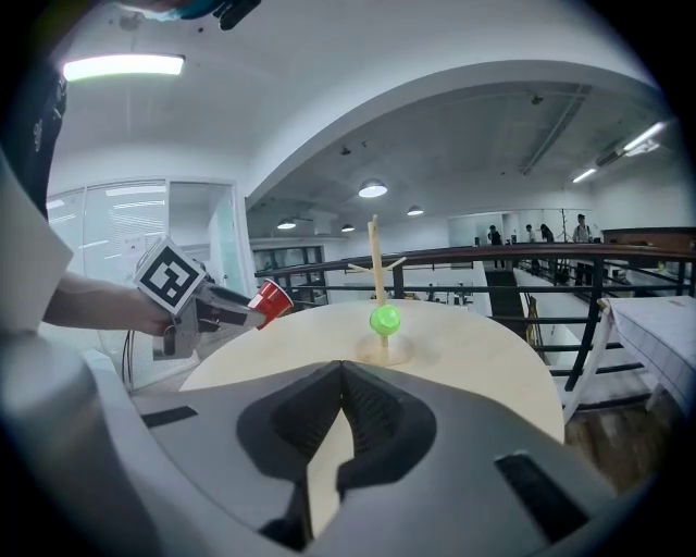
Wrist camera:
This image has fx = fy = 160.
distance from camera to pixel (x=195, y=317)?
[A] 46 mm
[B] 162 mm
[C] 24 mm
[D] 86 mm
[B] 162 mm
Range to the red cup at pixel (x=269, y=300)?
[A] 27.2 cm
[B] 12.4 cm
[A] 27.2 cm
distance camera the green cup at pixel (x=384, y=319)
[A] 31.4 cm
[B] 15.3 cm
[A] 31.4 cm
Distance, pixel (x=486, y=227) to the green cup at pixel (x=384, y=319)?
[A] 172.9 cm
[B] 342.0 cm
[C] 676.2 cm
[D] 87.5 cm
[C] 676.2 cm
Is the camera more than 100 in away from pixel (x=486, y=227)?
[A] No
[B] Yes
[B] Yes
